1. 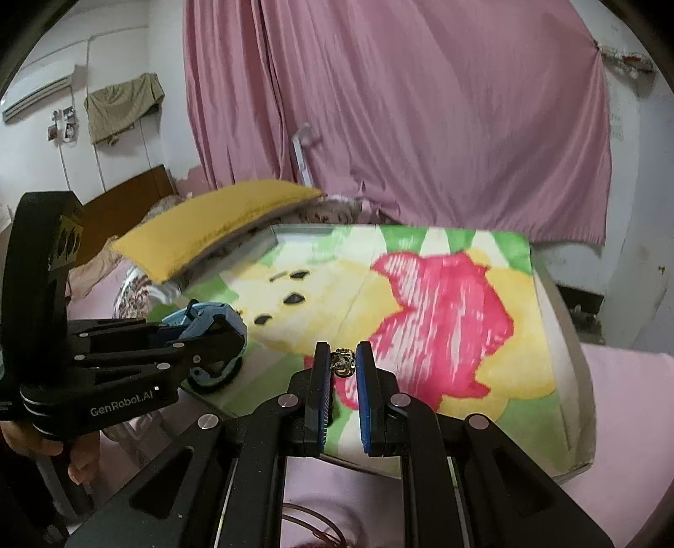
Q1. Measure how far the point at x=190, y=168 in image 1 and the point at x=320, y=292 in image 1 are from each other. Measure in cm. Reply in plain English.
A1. Between the point at x=190, y=168 in image 1 and the point at x=320, y=292 in image 1, the distance is 225.2 centimetres.

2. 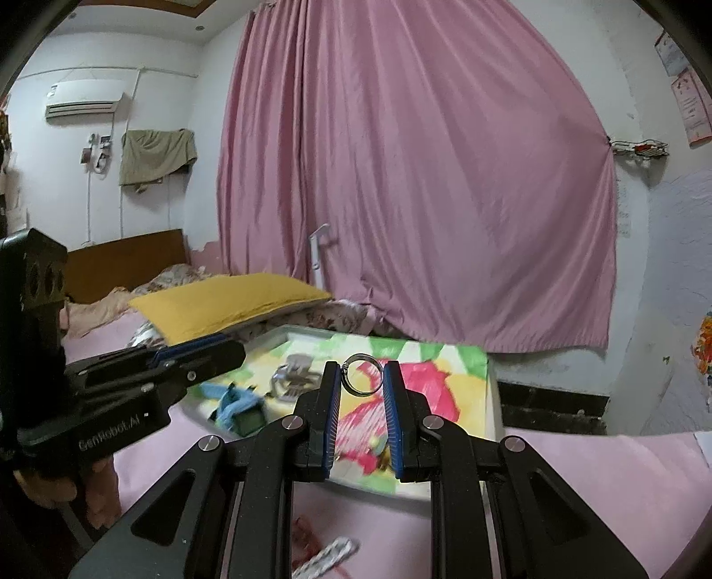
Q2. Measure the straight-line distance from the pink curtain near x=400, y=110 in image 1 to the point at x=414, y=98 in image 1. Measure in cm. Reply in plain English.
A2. The real-world distance between the pink curtain near x=400, y=110 in image 1 and the point at x=414, y=98 in image 1 is approximately 8.5 centimetres.

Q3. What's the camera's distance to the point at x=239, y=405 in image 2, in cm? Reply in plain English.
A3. The estimated depth of the point at x=239, y=405 in image 2 from the camera is 23.5 centimetres.

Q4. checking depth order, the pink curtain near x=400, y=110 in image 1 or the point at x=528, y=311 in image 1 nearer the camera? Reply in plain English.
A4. Looking at the pink curtain near x=400, y=110 in image 1 and the point at x=528, y=311 in image 1, what sits nearer the lens is the point at x=528, y=311 in image 1.

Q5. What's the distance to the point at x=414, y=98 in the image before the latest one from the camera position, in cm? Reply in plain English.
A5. The point at x=414, y=98 in the image before the latest one sits 84.6 centimetres from the camera.

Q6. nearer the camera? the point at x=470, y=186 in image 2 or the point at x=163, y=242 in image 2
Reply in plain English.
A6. For the point at x=470, y=186 in image 2 versus the point at x=163, y=242 in image 2, closer to the camera is the point at x=470, y=186 in image 2.

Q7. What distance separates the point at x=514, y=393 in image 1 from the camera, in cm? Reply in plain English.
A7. Judging by eye, the point at x=514, y=393 in image 1 is 13.6 centimetres from the camera.

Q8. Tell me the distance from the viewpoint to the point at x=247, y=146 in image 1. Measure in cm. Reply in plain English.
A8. The point at x=247, y=146 in image 1 lies at roughly 136.6 centimetres from the camera.

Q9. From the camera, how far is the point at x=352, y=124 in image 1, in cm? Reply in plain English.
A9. Relative to the camera, the point at x=352, y=124 in image 1 sits at a depth of 105.8 centimetres.

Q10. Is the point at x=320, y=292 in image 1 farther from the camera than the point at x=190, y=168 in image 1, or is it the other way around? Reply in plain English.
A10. Between the point at x=320, y=292 in image 1 and the point at x=190, y=168 in image 1, the object deeper in the scene is the point at x=190, y=168 in image 1.

